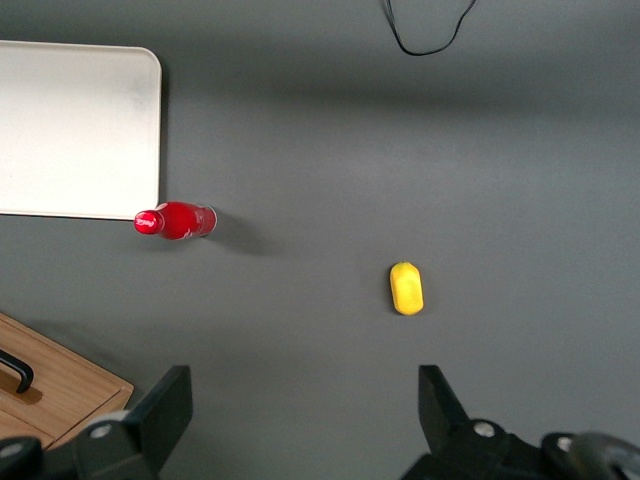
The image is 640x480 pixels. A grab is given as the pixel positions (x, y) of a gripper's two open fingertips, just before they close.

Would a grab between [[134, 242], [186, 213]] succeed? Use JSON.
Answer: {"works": true}

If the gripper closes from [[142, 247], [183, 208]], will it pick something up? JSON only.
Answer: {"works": true}

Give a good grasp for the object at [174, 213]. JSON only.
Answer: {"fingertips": [[151, 196], [171, 243]]}

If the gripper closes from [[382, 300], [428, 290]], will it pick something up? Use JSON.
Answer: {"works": true}

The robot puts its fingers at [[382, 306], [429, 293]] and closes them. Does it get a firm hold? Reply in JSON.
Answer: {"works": true}

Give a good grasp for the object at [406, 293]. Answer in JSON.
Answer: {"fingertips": [[384, 290], [423, 284]]}

